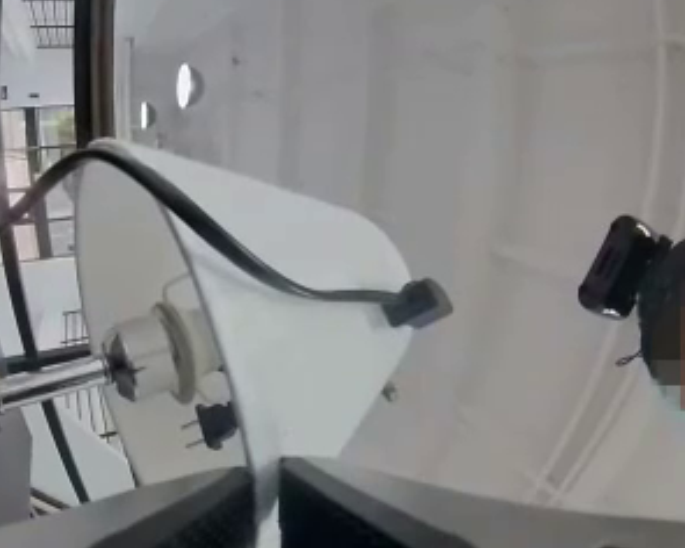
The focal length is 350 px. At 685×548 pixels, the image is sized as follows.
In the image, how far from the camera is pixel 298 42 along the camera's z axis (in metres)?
3.469

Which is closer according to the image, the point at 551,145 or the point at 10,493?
the point at 10,493

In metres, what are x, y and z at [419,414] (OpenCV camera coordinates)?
(0.738, 1.265, 3.155)

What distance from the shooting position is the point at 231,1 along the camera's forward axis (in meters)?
3.914

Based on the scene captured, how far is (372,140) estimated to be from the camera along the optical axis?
3179mm

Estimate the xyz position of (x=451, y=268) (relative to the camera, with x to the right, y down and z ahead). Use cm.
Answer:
(86.4, -4.8, 284.9)

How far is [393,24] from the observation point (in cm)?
275.2

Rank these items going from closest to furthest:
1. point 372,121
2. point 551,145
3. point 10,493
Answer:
point 10,493
point 551,145
point 372,121

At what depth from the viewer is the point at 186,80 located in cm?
405.9

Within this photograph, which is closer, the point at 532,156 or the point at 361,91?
the point at 532,156

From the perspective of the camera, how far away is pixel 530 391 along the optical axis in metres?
2.439

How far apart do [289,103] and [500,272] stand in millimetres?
2815

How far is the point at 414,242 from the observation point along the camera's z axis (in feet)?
10.076

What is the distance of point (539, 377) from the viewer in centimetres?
239.2

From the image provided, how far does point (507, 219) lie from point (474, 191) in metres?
0.316

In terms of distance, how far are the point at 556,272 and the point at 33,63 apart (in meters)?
7.275

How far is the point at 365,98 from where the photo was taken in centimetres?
313.1

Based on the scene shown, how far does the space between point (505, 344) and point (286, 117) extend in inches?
124.71

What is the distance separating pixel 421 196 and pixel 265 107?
2.347 meters

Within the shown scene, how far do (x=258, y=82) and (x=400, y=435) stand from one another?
14.239ft

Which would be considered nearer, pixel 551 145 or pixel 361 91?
pixel 551 145

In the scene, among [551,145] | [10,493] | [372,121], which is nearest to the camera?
[10,493]

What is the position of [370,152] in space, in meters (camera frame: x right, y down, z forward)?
(0.281, -1.116, 3.227)
